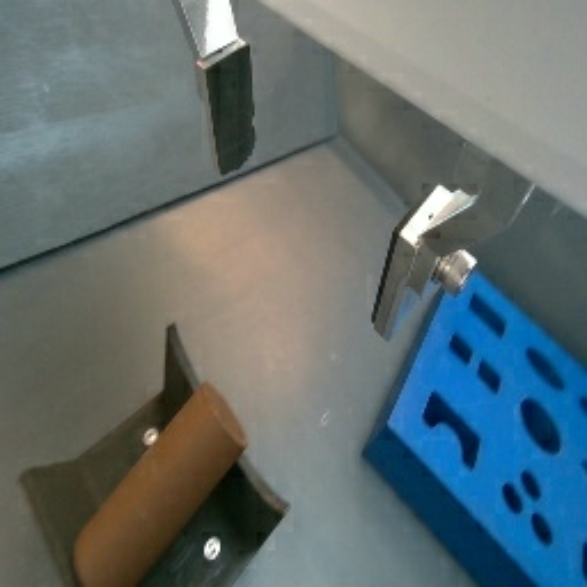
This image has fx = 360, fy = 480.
Need to know the nearer one: the spot at [507, 436] or the spot at [193, 141].
The spot at [507, 436]
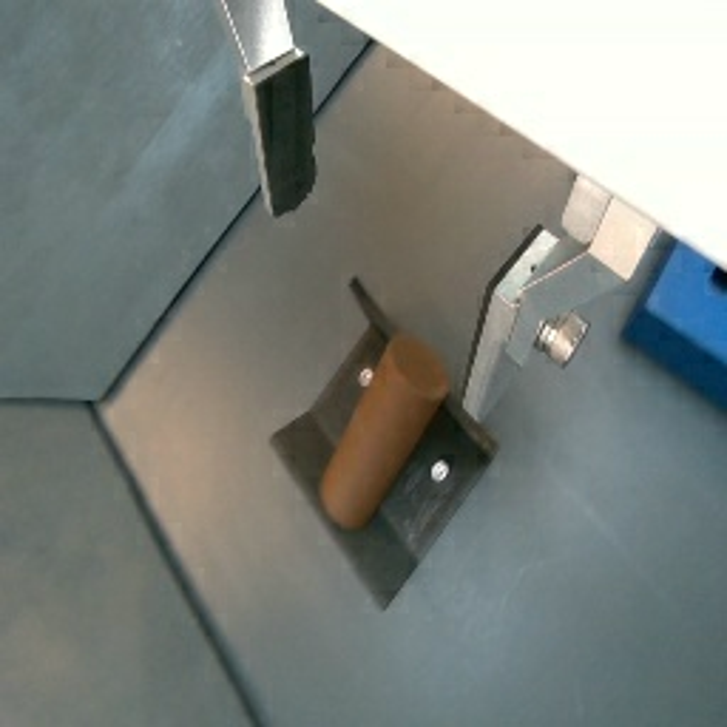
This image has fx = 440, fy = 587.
Need to know the nearer one: the spot at [555, 452] or the spot at [214, 160].
The spot at [555, 452]
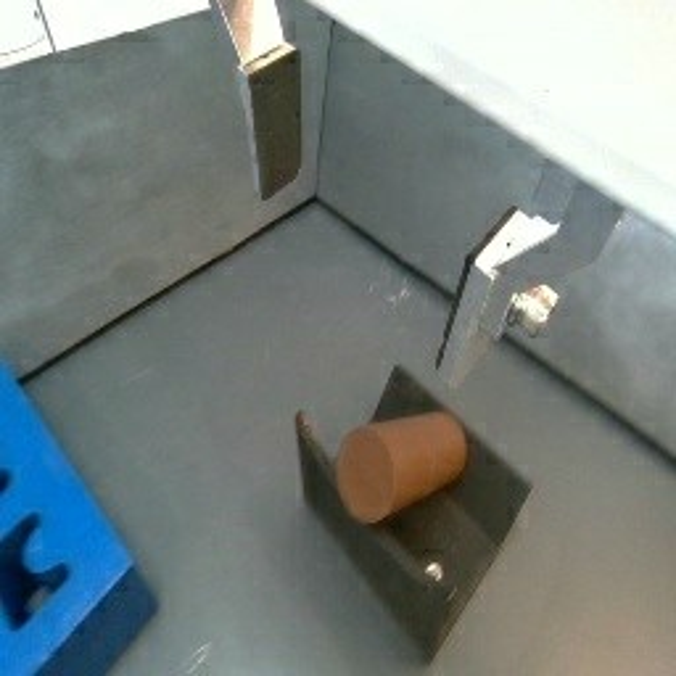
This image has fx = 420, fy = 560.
Need to know the nearer one: the spot at [640, 273] or the spot at [180, 199].
The spot at [640, 273]
